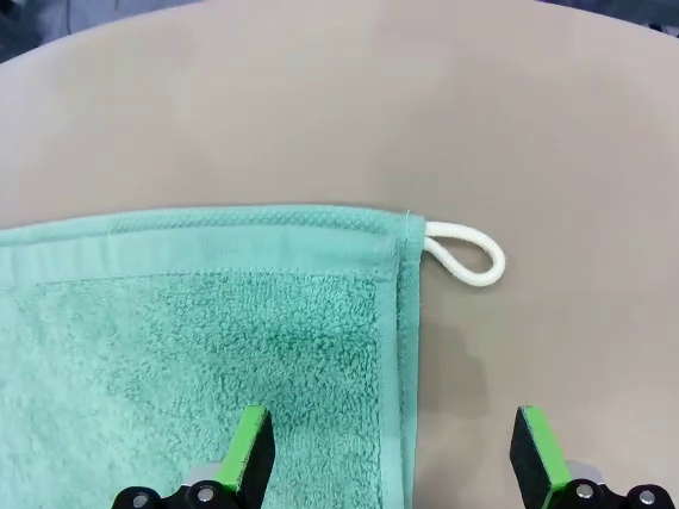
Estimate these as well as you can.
Tip to tip, the small white loop tag measures about 3.1cm.
Seen from the camera, the small white loop tag lies at a depth of 15.0cm.
The mint green towel sits 15.5cm from the camera.
To grasp the small white loop tag, the gripper must open about 1.7cm.
